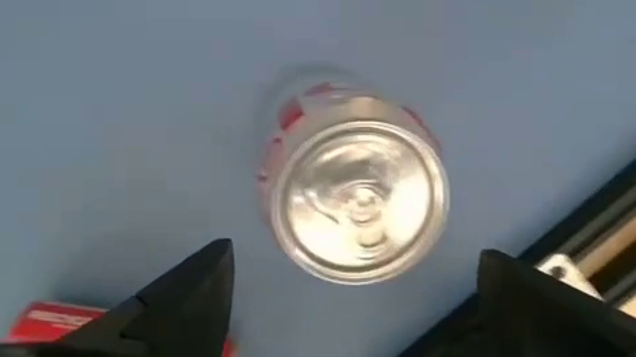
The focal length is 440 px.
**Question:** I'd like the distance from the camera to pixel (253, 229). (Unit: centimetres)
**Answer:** 24.4 cm

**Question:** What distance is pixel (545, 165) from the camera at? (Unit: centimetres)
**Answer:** 25.0 cm

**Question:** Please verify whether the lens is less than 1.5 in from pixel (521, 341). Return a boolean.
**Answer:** False

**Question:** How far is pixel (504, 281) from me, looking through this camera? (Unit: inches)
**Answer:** 3.5 in

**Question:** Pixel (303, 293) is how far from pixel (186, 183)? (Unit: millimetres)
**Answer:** 93 mm

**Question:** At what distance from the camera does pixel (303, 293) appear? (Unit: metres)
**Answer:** 0.256 m

